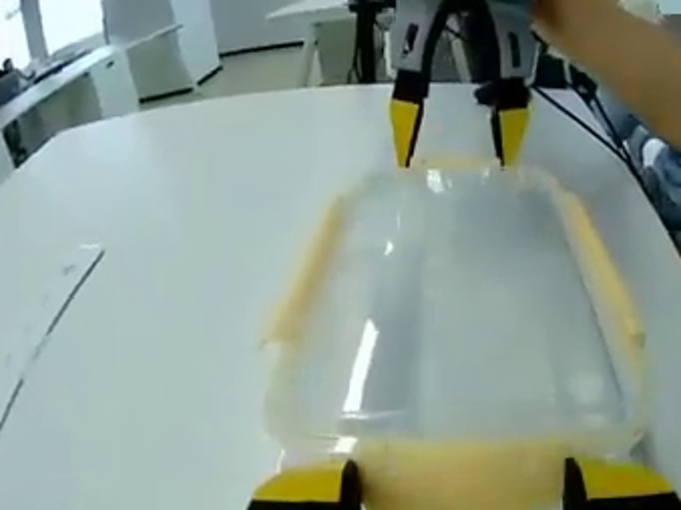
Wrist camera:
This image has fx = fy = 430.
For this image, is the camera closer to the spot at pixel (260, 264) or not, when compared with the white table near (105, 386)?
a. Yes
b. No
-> b
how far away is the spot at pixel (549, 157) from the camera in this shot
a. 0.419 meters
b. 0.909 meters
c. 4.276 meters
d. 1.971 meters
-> a
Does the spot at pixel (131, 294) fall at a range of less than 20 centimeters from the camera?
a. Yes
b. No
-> b
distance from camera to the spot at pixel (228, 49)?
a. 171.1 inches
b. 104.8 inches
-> a
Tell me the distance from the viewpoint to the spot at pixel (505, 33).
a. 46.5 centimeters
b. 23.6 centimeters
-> b
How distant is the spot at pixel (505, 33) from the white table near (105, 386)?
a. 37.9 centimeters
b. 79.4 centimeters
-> a
